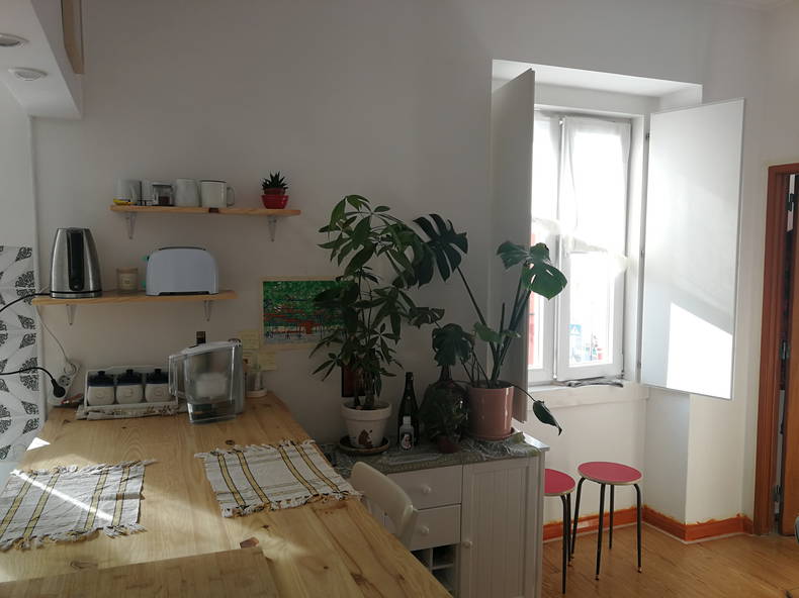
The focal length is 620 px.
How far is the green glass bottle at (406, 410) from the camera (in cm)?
243.4
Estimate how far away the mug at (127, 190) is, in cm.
203.1
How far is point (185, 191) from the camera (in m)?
2.103
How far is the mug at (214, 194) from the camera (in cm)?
214.4
